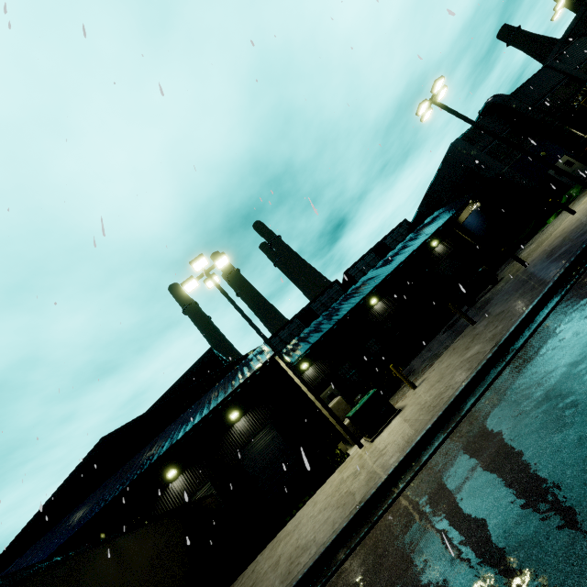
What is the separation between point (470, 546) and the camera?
3307mm

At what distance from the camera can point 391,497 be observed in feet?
19.0

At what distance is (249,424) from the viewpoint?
64.0ft

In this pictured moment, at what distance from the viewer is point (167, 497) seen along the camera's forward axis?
18094 mm

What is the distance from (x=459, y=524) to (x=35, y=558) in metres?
19.9

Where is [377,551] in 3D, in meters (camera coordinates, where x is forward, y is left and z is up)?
(4.78, -1.37, -4.21)

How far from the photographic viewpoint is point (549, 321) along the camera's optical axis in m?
6.68

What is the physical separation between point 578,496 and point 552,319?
5199mm

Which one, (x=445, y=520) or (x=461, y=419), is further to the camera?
(x=461, y=419)

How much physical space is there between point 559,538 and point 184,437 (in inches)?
559

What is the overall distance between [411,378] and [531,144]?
83.7 feet

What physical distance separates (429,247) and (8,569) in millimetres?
39341

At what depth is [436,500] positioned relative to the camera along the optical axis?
4.60 m

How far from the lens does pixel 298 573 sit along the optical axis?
19.1 feet

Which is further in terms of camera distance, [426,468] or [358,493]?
[358,493]

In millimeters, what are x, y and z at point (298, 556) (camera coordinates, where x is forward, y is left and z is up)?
(6719, -115, -6015)

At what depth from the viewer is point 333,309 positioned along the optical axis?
87.7 ft

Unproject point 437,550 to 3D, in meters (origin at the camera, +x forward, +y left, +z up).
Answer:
(3.69, -1.80, -3.23)

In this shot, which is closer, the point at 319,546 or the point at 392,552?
the point at 392,552

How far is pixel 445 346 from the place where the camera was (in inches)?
571

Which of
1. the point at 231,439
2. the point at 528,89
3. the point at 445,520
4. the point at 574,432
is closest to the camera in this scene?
the point at 574,432

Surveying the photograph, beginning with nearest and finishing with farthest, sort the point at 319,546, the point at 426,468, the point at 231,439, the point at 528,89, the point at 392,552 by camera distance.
the point at 392,552, the point at 426,468, the point at 319,546, the point at 231,439, the point at 528,89

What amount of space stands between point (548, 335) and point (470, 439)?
2.91 meters
